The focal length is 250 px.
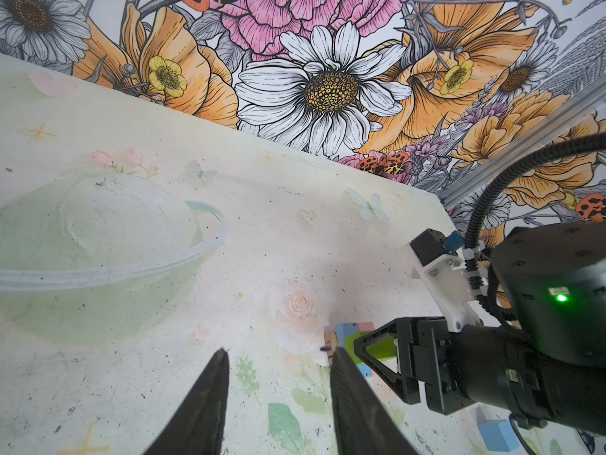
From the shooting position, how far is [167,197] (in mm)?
330

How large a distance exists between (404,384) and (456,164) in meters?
0.684

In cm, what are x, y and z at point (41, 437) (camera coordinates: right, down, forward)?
(-19.4, 14.6, 17.8)

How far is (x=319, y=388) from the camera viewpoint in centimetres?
31.2

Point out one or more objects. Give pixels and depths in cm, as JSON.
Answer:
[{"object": "light blue cube", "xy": [497, 432], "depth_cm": 39.8}]

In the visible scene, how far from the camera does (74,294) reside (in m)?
0.227

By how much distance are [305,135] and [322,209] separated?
168 millimetres

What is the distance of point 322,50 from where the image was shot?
16.54 inches

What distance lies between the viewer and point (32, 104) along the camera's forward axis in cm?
29.4

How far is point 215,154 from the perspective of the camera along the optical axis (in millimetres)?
420

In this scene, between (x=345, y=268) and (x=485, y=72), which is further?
(x=485, y=72)

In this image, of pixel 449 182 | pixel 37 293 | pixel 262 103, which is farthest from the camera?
pixel 449 182

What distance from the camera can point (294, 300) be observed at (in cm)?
35.5

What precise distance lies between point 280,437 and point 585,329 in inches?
10.03

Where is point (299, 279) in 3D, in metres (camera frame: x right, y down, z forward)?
(-0.008, 0.070, 0.379)

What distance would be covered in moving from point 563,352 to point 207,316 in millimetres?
287

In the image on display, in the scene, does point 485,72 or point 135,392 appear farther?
point 485,72

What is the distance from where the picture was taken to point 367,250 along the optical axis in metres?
0.497
